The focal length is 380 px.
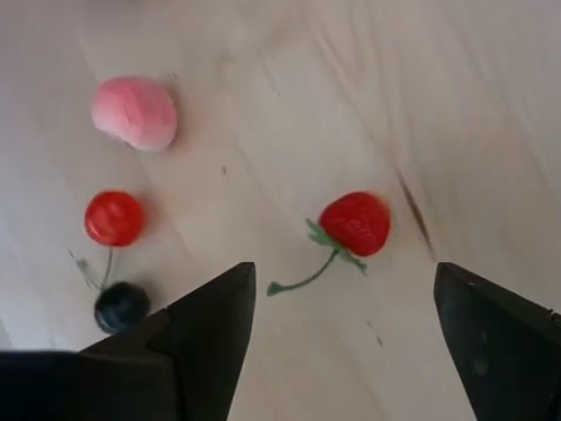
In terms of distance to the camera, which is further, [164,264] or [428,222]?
[164,264]

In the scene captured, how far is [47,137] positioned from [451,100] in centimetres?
19.4

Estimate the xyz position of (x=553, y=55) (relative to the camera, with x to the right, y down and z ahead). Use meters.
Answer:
(0.088, -0.050, 0.115)

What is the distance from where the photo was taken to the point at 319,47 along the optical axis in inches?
5.71

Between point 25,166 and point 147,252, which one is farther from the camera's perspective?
point 25,166

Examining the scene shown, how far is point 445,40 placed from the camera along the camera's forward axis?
5.01 inches

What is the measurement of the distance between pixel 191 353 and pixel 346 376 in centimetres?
11.1

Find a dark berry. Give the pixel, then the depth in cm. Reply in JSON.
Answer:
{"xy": [120, 306], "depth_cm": 17.7}

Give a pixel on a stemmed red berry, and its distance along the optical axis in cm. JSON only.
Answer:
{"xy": [356, 222], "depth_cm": 13.1}

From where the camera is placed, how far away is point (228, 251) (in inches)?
6.72

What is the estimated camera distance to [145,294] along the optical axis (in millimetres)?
186

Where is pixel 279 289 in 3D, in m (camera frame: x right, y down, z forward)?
(0.000, 0.034, 0.163)

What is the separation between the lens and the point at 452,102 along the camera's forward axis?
0.128 m

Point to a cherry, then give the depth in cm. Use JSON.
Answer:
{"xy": [114, 219], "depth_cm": 17.2}

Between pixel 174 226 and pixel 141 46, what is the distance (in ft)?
0.270

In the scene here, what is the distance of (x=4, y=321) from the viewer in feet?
0.773

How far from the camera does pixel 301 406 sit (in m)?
0.164

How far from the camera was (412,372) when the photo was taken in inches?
5.65

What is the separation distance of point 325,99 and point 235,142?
0.042 metres

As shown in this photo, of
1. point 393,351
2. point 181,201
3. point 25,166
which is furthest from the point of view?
point 25,166
